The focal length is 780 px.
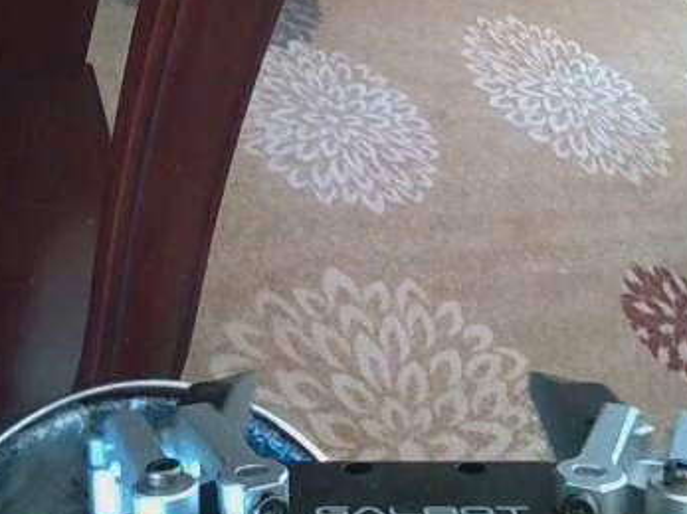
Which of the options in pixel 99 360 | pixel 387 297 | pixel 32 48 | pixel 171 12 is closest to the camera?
pixel 171 12

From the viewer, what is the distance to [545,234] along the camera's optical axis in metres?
1.092

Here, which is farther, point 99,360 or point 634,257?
point 634,257

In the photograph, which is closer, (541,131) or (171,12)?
(171,12)

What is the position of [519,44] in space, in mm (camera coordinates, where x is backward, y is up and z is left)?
(-1454, 407, -337)

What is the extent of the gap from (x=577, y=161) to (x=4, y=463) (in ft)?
3.490

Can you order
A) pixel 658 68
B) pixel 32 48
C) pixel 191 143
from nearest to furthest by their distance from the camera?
pixel 191 143
pixel 32 48
pixel 658 68

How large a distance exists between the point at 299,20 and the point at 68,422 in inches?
36.40

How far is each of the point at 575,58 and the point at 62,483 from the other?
4.401 ft

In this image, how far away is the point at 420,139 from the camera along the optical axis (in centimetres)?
111.9

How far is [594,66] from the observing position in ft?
4.994

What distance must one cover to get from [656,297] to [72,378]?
2.686 ft

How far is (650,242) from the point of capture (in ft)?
3.904

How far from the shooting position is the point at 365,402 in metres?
0.793

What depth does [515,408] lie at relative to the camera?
866 millimetres

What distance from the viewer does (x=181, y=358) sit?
592 mm

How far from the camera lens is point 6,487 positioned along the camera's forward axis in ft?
1.321

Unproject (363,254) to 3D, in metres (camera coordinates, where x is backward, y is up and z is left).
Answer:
(-0.927, 0.005, -0.024)

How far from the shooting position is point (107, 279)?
0.510 metres

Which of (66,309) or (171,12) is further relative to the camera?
(66,309)

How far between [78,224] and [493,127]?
73.0 centimetres

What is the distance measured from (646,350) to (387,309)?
0.379 metres

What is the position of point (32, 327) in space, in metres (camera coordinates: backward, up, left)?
(-0.627, -0.056, 0.248)
